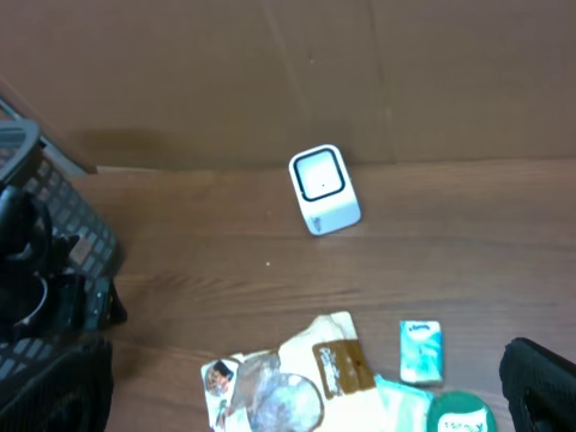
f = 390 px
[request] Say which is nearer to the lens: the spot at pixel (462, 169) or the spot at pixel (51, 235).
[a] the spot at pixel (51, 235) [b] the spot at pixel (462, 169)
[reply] [a]
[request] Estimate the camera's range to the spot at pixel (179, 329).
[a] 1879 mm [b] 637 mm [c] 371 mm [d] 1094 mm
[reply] [b]
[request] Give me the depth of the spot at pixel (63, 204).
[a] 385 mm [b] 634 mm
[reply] [b]
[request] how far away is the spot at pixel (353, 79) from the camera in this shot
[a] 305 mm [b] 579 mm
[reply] [b]
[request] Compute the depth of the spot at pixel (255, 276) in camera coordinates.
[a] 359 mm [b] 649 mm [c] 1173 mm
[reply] [b]
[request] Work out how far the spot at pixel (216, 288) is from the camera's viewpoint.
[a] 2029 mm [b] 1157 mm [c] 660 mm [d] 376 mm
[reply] [c]
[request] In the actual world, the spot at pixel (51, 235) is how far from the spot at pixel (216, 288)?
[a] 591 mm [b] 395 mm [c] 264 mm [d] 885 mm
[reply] [c]
